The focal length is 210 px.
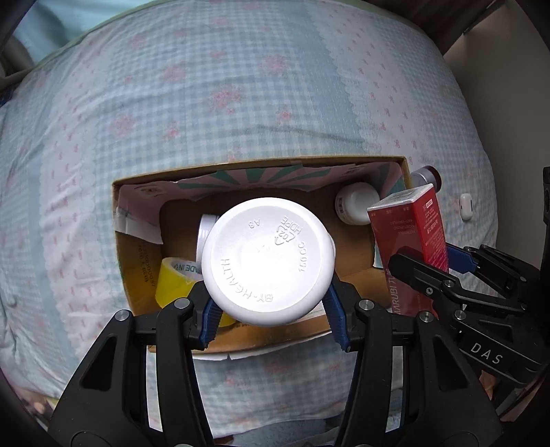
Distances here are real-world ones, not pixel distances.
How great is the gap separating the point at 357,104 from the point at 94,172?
1.448ft

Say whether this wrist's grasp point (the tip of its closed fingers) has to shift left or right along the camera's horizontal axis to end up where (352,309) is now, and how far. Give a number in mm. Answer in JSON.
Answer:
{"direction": "right", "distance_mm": 31}

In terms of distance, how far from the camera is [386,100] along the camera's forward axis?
12.44 inches

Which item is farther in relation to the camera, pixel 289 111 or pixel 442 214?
pixel 442 214

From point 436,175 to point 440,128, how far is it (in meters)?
0.17

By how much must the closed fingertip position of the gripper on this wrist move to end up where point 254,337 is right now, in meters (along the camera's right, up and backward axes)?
(-0.020, -0.088, -0.047)

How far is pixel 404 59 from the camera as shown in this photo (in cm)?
33.9

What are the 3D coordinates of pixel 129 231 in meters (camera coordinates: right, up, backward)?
(-0.140, -0.020, -0.169)

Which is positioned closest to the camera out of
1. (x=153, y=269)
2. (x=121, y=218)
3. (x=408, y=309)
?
(x=408, y=309)

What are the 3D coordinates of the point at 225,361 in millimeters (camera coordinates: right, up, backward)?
(-72, -221, -246)

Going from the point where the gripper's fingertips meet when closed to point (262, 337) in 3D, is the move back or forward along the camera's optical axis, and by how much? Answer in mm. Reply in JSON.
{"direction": "forward", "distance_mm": 47}

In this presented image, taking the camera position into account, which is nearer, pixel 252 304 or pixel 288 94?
pixel 252 304

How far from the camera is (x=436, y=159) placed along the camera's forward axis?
12.93 inches

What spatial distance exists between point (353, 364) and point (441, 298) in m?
0.29

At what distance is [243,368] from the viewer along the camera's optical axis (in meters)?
0.25

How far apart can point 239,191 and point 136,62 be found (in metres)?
0.32

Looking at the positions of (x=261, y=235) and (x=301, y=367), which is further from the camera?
(x=301, y=367)

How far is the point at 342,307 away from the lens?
7.5cm

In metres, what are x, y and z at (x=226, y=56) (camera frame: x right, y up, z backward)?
(-0.080, 0.256, -0.278)

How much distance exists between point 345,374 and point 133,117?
0.55 meters

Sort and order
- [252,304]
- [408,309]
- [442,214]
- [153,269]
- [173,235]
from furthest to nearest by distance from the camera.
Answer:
[442,214] > [173,235] > [153,269] > [408,309] > [252,304]

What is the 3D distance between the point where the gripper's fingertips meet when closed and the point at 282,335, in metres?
0.10

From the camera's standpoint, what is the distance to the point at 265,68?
0.28 metres

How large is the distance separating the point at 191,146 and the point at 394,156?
254mm

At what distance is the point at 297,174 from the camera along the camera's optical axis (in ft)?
0.70

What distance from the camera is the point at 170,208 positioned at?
24.6 centimetres

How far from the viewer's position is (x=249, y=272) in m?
0.07
